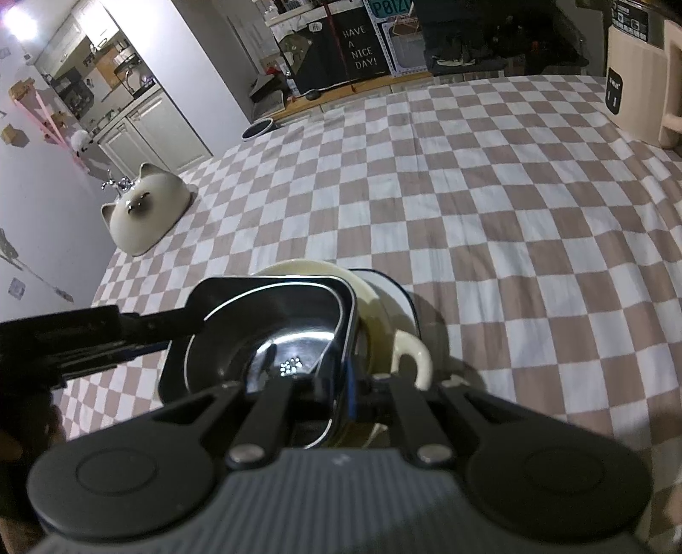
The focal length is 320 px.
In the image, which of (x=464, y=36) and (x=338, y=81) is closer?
(x=464, y=36)

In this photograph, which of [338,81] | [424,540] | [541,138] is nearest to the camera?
[424,540]

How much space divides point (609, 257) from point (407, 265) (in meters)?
0.206

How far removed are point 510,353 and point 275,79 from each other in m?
2.275

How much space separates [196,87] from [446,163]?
2.043 meters

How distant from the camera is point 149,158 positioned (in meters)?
2.090

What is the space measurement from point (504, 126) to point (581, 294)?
268 millimetres

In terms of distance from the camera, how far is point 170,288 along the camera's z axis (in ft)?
1.328

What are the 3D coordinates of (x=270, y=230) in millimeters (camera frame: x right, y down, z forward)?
(-90, -76, 387)

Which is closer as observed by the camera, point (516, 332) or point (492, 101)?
point (516, 332)

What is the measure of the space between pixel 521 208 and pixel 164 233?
542mm

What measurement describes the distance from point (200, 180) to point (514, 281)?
1.880 ft

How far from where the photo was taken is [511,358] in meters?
0.219

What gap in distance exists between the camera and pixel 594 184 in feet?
0.866

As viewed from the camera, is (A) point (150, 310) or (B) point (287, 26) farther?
(B) point (287, 26)

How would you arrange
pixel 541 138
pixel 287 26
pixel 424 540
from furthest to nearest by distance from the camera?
pixel 287 26 > pixel 541 138 > pixel 424 540

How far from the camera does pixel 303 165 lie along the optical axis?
44.3 centimetres

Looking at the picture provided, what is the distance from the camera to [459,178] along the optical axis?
329 millimetres

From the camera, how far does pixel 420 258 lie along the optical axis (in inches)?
11.49

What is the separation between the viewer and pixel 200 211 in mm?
487

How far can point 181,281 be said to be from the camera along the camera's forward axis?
403mm

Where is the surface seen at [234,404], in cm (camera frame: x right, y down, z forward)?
(-2.8, 3.0, 7.6)

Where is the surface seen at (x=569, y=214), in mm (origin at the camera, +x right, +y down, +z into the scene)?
(232, -78, 260)
